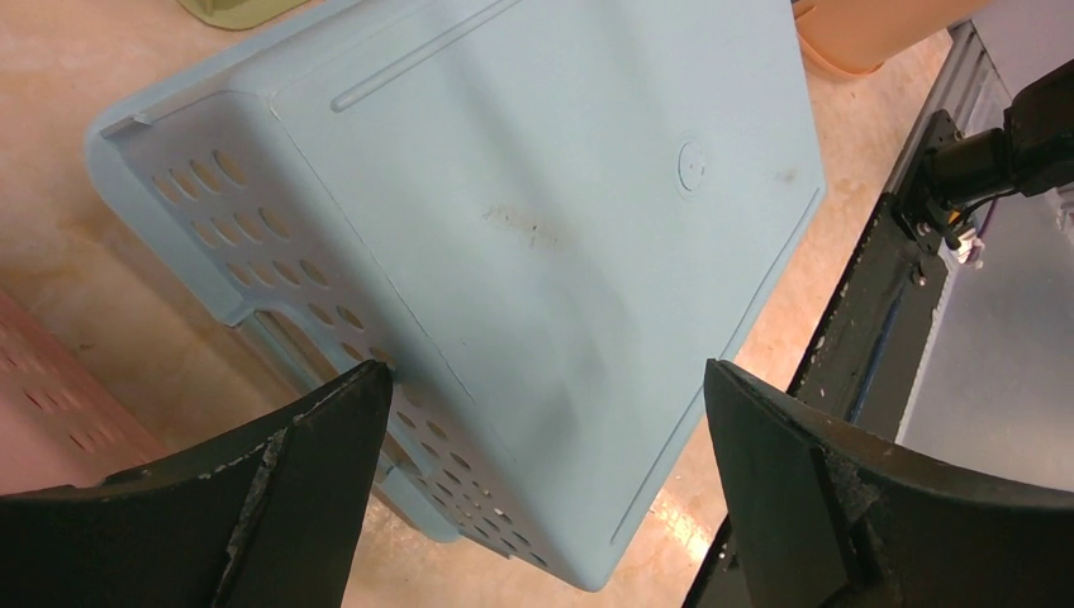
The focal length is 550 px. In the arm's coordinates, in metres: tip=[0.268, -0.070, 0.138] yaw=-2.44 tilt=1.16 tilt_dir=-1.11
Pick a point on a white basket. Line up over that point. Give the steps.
White basket: at (502, 184)
Where the gripper would land: (523, 379)
Error right in the picture ≈ -0.014 m
Error up in the picture ≈ 0.053 m
Picture right, in the arm's axes = (cos(yaw), sin(yaw)) = (cos(-2.44), sin(-2.44)) = (-0.764, -0.645)
Picture up, in the arm's axes = (-sin(yaw), cos(yaw)) = (0.645, -0.764)
Move = error right × picture right + error up × picture up = -0.014 × (-0.764, -0.645) + 0.053 × (0.645, -0.764) = (0.045, -0.031) m
Goal = tip + move = (0.268, -0.070) + (0.045, -0.031) = (0.313, -0.101) m
Distance to move = √(0.045² + (-0.031)²) = 0.055 m
Already lined up (within 0.02 m)? 0.055 ≥ 0.02, so no
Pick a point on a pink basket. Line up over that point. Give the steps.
Pink basket: at (72, 437)
Where the gripper would land: (523, 379)
Error right in the picture ≈ -0.111 m
Error up in the picture ≈ -0.018 m
Picture right, in the arm's axes = (cos(yaw), sin(yaw)) = (cos(-2.44), sin(-2.44)) = (-0.764, -0.645)
Picture up, in the arm's axes = (-sin(yaw), cos(yaw)) = (0.645, -0.764)
Move = error right × picture right + error up × picture up = -0.111 × (-0.764, -0.645) + (-0.018) × (0.645, -0.764) = (0.073, 0.085) m
Goal = tip + move = (0.268, -0.070) + (0.073, 0.085) = (0.341, 0.015) m
Distance to move = √(0.073² + 0.085²) = 0.112 m
Already lined up (within 0.02 m)? 0.112 ≥ 0.02, so no
